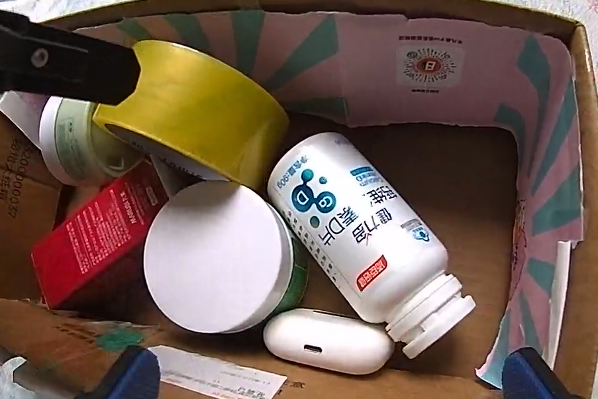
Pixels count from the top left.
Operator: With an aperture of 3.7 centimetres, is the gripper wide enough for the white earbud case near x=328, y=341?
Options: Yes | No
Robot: Yes
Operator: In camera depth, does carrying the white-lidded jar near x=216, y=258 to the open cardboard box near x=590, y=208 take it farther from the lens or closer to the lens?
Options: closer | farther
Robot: closer
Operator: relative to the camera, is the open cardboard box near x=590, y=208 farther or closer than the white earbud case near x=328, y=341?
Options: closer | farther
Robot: closer
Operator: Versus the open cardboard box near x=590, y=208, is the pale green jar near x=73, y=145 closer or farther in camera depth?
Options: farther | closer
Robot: farther
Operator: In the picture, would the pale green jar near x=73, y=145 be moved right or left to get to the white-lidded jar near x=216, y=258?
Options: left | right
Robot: right
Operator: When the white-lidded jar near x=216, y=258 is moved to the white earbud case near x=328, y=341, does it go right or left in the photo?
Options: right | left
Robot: right
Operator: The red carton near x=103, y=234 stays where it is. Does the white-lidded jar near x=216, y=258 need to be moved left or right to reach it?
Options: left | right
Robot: left
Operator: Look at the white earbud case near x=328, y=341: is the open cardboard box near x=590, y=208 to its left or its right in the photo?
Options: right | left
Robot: right
